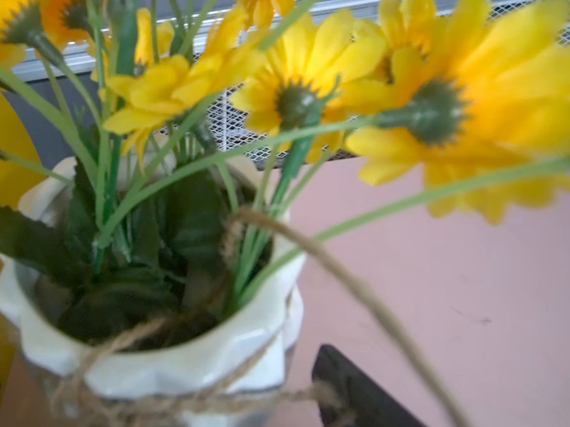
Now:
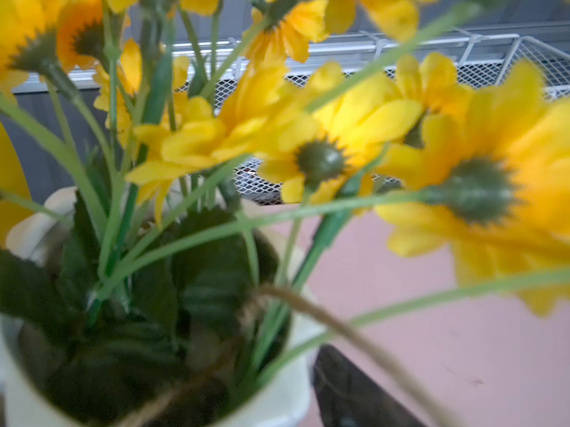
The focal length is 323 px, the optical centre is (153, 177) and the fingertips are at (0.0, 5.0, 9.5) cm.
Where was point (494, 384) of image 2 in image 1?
[502, 322]
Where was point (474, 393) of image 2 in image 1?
[481, 331]
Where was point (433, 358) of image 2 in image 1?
[442, 302]
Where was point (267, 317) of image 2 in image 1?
[246, 246]
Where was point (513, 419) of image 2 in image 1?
[519, 353]
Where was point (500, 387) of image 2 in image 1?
[505, 323]
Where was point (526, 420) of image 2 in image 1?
[533, 353]
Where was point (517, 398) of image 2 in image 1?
[525, 334]
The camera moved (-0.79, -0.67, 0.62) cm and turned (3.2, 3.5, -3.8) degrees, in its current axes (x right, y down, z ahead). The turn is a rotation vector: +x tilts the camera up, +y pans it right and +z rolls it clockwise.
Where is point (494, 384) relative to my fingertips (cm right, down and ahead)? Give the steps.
Same point in image 1: (502, 322)
Lens distortion: small
With the camera's turn undone = (502, 322) rotated by (-3.2, -3.5, 3.8) degrees = (460, 356)
Disparity in x = 460 - 494 = -34 px
Pixels from centre = 460 - 153 = 307 px
Depth = (focal length × move right - pixels from centre × move ahead) / disparity = (323 × (-0.79) - 307 × 0.62) / (-34) = (-255.17 - 190.34) / (-34) = -445.51 / (-34) = 13.1 cm
Right of the camera ≈ 13.9 cm
Down from the camera ≈ 7.9 cm
From the fingertips = (right, down, depth) - fingertips = (13.9, 7.9, 13.1) - (0.0, 5.0, 9.5) = (13.9, 2.9, 3.6) cm
Between the fingers? no
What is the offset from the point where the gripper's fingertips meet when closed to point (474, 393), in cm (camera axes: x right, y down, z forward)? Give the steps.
Same point in image 1: (481, 331)
Lens distortion: small
With the camera's turn undone = (481, 331) rotated by (-3.2, -3.5, 3.8) degrees = (441, 365)
Disparity in x = 441 - 474 = -33 px
Pixels from centre = 441 - 153 = 288 px
Depth = (focal length × move right - pixels from centre × move ahead) / disparity = (323 × (-0.79) - 288 × 0.62) / (-33) = (-255.17 - 178.56) / (-33) = -433.73 / (-33) = 13.1 cm
Right of the camera ≈ 13.1 cm
Down from the camera ≈ 8.2 cm
From the fingertips = (right, down, depth) - fingertips = (13.1, 8.2, 13.1) - (0.0, 5.0, 9.5) = (13.1, 3.2, 3.6) cm
Between the fingers? no
